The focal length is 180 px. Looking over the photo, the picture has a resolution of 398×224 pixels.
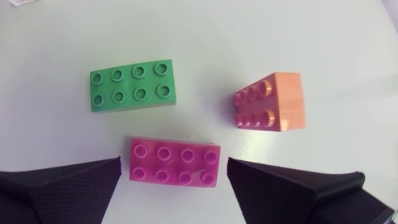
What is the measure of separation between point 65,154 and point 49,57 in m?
0.096

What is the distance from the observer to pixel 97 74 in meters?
0.119

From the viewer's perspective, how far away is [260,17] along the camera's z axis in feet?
0.531

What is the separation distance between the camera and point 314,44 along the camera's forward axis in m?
0.170

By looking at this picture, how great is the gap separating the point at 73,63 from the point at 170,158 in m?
0.121

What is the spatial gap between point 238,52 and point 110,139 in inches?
5.19

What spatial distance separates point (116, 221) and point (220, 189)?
98 mm

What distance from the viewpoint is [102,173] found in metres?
0.083

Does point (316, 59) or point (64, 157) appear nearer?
point (64, 157)

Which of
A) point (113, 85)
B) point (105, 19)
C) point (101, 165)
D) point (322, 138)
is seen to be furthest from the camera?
point (322, 138)

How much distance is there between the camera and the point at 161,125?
0.142 m

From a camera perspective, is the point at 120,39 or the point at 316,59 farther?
the point at 316,59

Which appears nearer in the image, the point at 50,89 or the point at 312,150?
the point at 50,89

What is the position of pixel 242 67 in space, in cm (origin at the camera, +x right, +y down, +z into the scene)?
(3.8, -3.8, 15.5)

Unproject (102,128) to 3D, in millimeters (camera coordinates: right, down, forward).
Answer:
(-78, 13, 135)

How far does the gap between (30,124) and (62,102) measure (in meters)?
0.049

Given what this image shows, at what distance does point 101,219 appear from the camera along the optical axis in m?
0.078

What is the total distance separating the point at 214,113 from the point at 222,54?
52mm

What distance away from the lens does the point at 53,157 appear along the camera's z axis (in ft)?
0.413

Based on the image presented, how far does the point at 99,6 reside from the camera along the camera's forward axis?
141mm

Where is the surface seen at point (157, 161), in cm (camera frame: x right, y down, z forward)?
(-2.8, 3.4, 12.1)

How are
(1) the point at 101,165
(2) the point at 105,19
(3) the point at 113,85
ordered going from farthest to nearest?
(2) the point at 105,19 > (3) the point at 113,85 > (1) the point at 101,165

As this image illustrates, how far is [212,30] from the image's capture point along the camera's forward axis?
0.503ft
